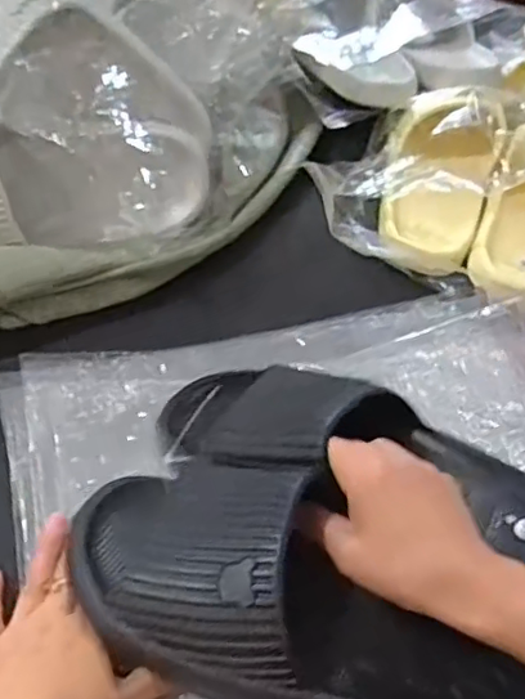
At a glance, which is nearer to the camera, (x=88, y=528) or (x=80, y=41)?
(x=88, y=528)

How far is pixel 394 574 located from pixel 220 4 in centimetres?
50.7

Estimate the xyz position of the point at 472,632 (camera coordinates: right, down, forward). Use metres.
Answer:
(0.097, 0.131, 0.328)

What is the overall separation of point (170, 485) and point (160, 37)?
402 millimetres

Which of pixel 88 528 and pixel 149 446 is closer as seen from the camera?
pixel 88 528

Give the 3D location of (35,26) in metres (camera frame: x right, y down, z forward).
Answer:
(-0.155, -0.220, 0.522)

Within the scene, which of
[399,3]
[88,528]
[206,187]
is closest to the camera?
[88,528]

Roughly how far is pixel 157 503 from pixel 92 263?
21.1cm

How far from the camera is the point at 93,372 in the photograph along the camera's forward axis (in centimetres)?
50.3

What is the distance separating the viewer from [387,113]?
689 mm

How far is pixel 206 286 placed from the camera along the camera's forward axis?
0.63 metres

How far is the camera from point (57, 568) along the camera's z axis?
40.7 centimetres

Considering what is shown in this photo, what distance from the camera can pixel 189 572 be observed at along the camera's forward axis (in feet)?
1.18

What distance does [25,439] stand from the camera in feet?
1.53

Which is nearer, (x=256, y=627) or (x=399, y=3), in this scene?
(x=256, y=627)

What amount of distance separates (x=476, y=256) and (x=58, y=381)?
35.3 centimetres

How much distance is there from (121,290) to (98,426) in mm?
138

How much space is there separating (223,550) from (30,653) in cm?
10.7

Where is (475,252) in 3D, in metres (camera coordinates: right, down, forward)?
(0.180, -0.081, 0.618)

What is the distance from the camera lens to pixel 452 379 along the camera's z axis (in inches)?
21.03

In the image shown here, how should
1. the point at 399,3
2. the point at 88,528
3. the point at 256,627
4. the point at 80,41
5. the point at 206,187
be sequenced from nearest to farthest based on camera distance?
the point at 256,627
the point at 88,528
the point at 80,41
the point at 206,187
the point at 399,3

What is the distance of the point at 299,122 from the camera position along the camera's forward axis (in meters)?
0.77

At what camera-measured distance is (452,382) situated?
1.749 ft
